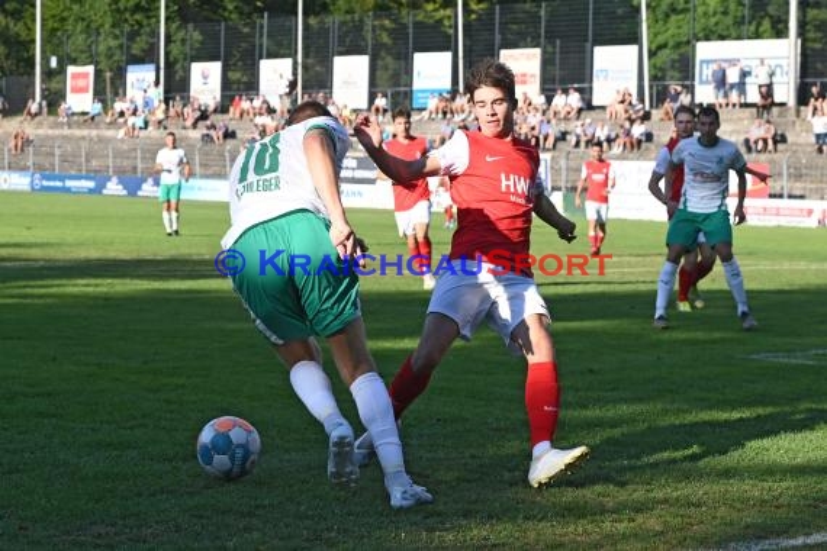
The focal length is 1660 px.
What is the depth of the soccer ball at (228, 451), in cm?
763.3
